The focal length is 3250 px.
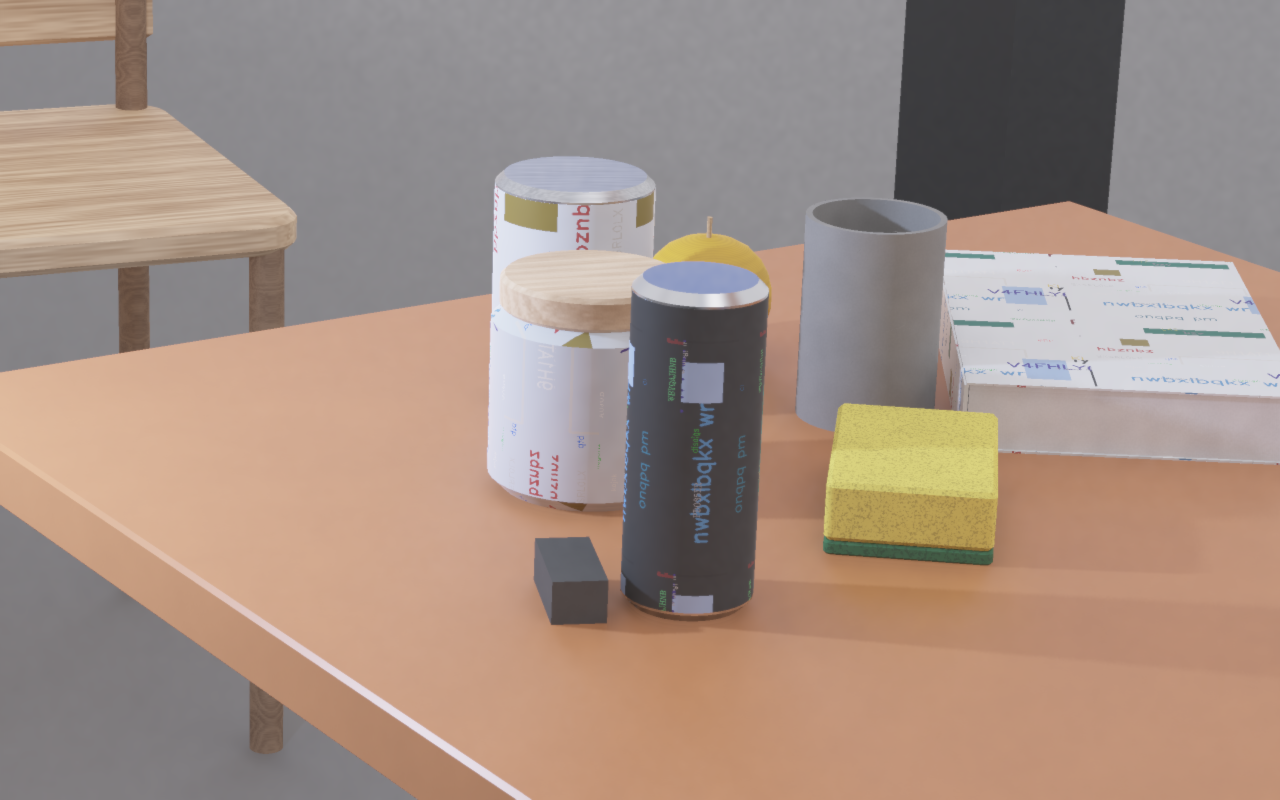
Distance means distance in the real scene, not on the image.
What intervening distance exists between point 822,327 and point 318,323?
0.28 metres

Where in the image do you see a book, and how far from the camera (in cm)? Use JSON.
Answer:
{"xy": [1111, 356], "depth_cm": 151.8}

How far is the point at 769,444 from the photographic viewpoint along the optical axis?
148.1 cm

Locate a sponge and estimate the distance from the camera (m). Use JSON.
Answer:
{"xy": [912, 485], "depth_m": 1.341}

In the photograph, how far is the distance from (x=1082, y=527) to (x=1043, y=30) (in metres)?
1.54

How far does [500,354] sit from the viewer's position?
1383mm

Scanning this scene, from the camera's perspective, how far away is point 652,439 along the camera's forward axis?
125.3 cm

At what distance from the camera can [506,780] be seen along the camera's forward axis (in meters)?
1.13

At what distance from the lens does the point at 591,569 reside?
1.27 m

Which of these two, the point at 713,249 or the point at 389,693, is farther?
the point at 713,249

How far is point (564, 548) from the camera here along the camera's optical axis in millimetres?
1295

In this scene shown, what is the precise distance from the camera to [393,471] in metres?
1.43

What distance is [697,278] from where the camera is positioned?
1252 mm

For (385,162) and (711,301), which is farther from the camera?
(385,162)

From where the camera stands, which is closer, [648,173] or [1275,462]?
[1275,462]

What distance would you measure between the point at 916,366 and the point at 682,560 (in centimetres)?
26.9

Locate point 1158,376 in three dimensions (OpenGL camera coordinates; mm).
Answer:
(238, 11, -1491)

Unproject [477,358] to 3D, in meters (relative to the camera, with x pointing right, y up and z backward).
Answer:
(-0.079, 0.020, -1.587)

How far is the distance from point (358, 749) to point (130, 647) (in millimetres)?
1730
